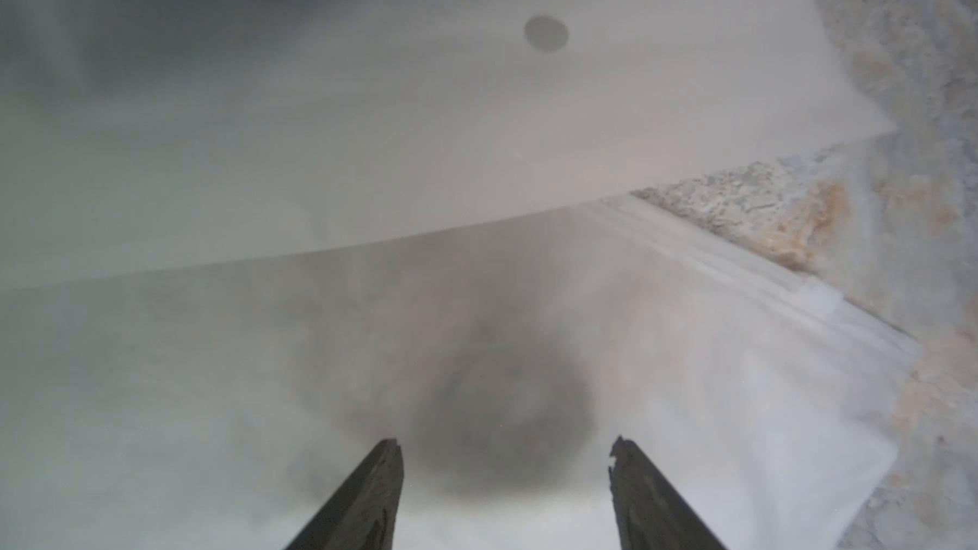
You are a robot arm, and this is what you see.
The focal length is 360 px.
Question: What is the distance that the fingertips are from the flat frosted zip-top bag seen at (733, 357)? Answer in a sentence.
Answer: Measured from the fingertips, the flat frosted zip-top bag seen at (733, 357) is 7 centimetres away.

